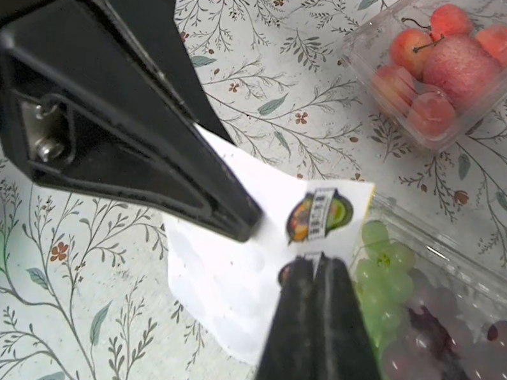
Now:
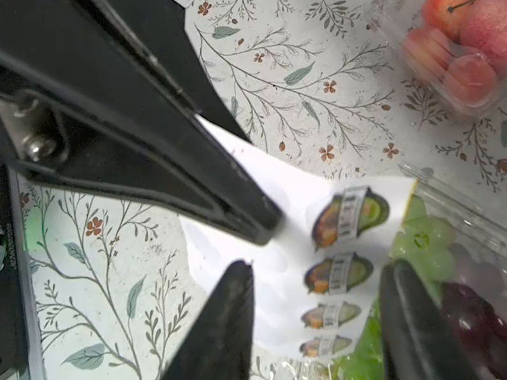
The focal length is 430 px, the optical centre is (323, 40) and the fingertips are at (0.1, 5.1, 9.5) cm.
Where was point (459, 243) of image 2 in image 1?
[418, 269]
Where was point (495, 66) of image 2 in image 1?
[454, 104]
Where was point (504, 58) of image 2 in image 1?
[462, 96]
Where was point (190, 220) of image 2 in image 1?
[177, 222]
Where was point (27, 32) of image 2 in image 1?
[60, 45]
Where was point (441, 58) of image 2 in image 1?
[406, 94]
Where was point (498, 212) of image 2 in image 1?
[454, 239]
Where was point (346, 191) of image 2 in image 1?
[317, 191]
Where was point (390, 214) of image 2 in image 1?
[353, 215]
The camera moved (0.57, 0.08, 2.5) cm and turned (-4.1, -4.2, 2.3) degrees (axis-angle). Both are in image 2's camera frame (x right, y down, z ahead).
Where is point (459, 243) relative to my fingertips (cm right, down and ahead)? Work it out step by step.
In image 1: (418, 269)
Lens distortion: small, but non-square pixels can throw off triangulation
Depth: about 27.0 cm
Right of the camera: about 8.6 cm
Down from the camera: about 12.0 cm
Offset = (right, down, depth) - fingertips = (8.6, 12.0, 27.0) - (0.1, 5.1, 9.5) = (8.5, 6.9, 17.5) cm
Would closing now pinch that exact spot? no
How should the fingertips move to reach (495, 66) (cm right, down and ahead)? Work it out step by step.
In image 1: (454, 104)
Lens distortion: small
Corrected for the turn = (454, 104) rotated by (4.1, 4.2, -2.3) degrees = (490, 68)
Parallax in x = 490 - 495 = -5 px, too small to triangulate
Depth: about 31.0 cm
Right of the camera = (x - centre x) * depth / focal length = (495 - 323) * 31.0 / 430 = 12.4 cm
Down from the camera = (y - centre y) * depth / focal length = (66 - 40) * 31.0 / 430 = 1.9 cm
Offset = (right, down, depth) - fingertips = (12.4, 1.9, 31.0) - (0.1, 5.1, 9.5) = (12.3, -3.2, 21.5) cm
Would closing now pinch that exact spot? no
